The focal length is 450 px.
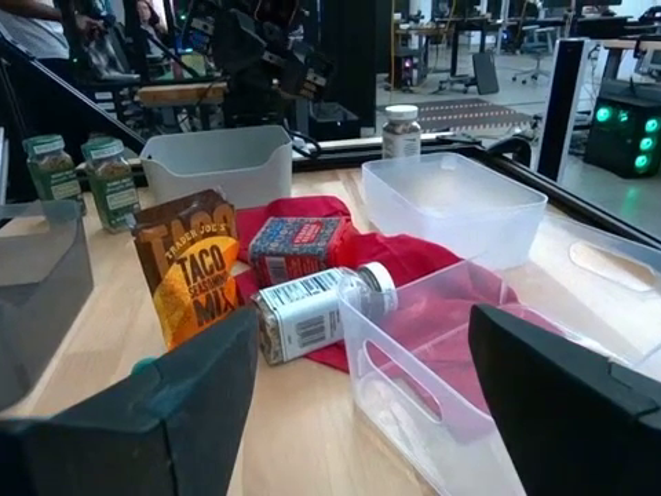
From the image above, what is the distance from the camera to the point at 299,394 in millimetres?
298

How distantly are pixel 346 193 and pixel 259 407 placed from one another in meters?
0.402

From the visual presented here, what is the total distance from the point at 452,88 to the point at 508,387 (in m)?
4.939

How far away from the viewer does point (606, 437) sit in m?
0.063

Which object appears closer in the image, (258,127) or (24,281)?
(24,281)

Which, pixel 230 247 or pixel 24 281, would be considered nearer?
pixel 230 247

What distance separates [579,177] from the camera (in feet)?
12.650

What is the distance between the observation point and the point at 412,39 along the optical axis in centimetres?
459.2

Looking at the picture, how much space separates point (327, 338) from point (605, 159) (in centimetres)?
445.4

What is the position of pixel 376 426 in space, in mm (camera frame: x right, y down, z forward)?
(28, 109, 272)

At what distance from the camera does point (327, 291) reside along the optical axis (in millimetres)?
328

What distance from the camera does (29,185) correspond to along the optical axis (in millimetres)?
694

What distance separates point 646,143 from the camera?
363.1cm

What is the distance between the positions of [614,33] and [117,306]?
501.6 centimetres

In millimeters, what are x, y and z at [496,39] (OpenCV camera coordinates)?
(1734, -2182, 4659)

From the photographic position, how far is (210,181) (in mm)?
569

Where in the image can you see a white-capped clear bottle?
(313, 310)

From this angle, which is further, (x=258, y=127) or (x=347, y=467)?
(x=258, y=127)

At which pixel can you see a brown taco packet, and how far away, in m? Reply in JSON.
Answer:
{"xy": [190, 269], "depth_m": 0.292}
